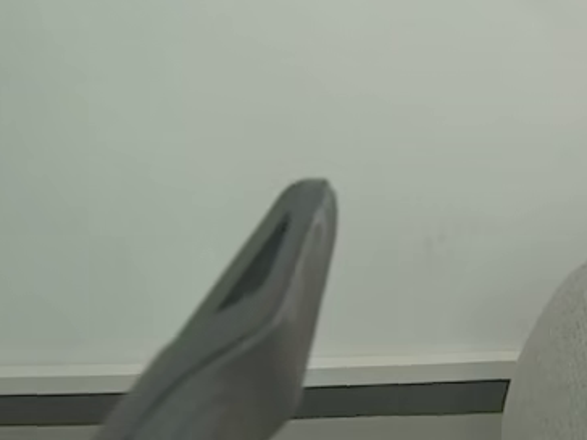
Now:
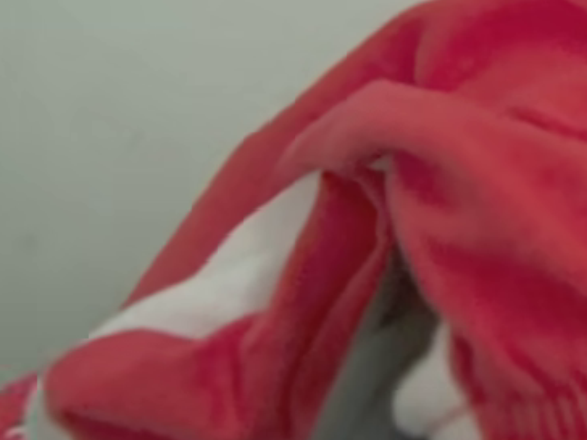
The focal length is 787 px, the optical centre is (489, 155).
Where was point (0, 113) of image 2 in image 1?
out of view
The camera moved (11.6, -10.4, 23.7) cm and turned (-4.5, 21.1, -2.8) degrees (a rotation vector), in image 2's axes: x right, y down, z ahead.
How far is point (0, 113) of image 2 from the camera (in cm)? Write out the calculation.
In image 1: out of view, so can't triangulate
Estimated depth ≈ 41.2 cm
